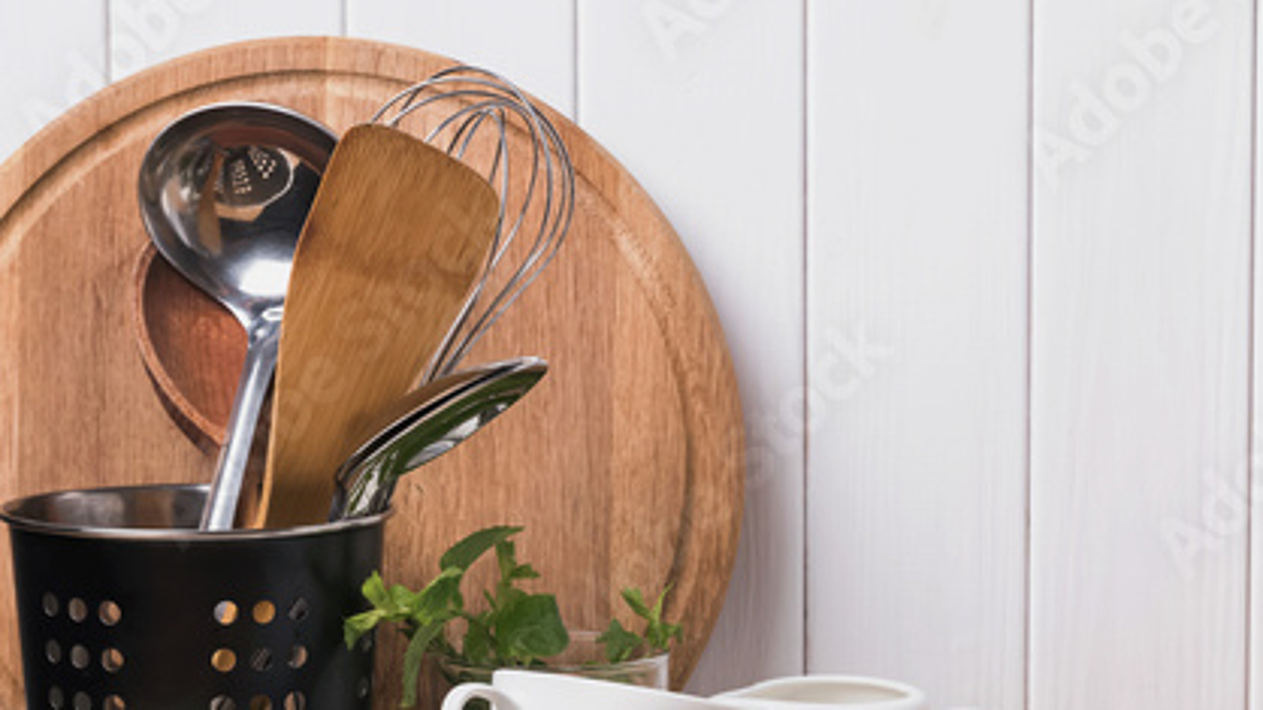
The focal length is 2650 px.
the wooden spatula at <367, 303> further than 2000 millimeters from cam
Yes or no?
No
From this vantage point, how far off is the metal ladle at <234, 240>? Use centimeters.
91.8 centimeters
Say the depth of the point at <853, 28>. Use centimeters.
99.0 centimeters
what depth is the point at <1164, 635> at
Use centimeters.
101.8 centimeters
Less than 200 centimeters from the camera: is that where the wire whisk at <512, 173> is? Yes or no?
Yes
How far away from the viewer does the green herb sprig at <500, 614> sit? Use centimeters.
89.7 centimeters
